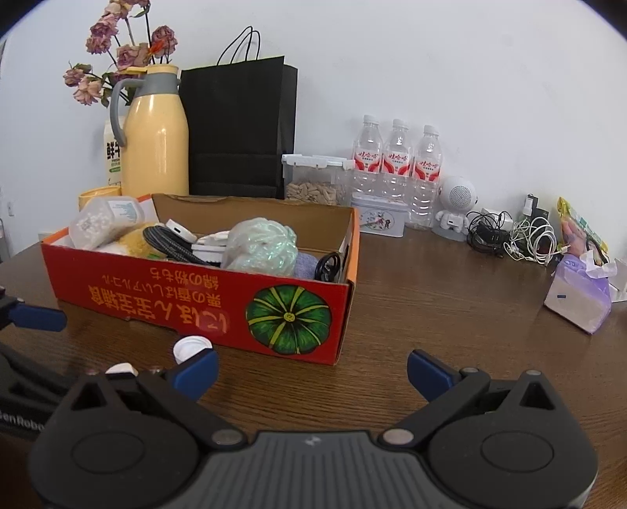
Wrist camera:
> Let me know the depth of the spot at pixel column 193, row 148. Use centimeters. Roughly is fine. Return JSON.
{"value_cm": 54}
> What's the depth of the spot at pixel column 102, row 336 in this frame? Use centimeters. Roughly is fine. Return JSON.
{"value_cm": 21}
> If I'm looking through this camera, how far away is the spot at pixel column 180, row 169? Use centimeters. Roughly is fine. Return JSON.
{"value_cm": 47}
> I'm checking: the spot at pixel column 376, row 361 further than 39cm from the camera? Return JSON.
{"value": false}
